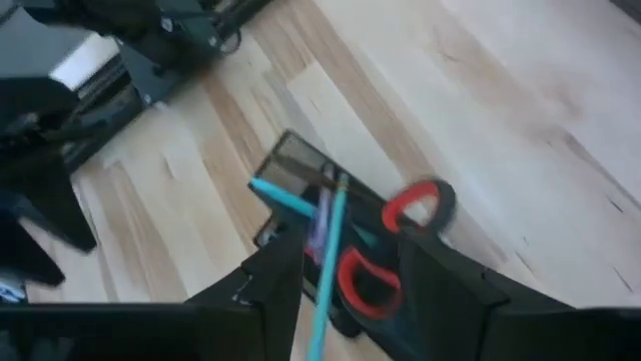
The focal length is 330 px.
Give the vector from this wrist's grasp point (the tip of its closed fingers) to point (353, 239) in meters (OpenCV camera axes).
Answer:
(0.009, 0.018, 0.100)

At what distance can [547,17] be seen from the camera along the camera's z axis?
11.26 inches

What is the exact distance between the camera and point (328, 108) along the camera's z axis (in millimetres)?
341

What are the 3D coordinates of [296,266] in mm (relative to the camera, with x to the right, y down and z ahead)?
(-7, 22, 87)

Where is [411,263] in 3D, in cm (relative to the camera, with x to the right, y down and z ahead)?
(2.5, 2.3, 9.2)

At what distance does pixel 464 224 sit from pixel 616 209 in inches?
4.31

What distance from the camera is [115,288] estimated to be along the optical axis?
39.1 cm

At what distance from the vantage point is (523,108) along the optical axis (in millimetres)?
280

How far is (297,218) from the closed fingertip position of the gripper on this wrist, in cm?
13.1

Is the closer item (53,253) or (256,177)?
(256,177)

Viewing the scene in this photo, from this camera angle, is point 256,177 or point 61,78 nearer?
point 256,177

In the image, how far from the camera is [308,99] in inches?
13.82

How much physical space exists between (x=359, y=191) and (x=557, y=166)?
0.174 m

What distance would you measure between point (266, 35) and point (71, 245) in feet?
0.959

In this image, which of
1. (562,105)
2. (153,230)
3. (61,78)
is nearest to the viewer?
(562,105)

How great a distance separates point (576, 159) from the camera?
0.261m

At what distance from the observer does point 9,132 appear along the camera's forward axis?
0.193m

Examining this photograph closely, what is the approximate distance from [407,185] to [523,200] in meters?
0.095

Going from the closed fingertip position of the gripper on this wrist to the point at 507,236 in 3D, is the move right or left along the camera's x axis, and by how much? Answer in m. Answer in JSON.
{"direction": "right", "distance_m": 0.143}

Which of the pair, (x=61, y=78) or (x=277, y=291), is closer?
(x=277, y=291)

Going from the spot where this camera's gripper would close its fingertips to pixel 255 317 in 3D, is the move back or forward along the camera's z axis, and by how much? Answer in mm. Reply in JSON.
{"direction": "back", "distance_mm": 55}

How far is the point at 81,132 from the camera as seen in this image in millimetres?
405

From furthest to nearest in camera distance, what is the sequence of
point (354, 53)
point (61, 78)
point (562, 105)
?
point (61, 78), point (354, 53), point (562, 105)

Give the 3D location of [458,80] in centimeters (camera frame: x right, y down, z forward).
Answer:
(12.8, -9.5, 30.3)

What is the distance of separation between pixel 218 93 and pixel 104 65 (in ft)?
0.648

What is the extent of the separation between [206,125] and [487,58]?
309 mm

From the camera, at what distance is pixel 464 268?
0.074 meters
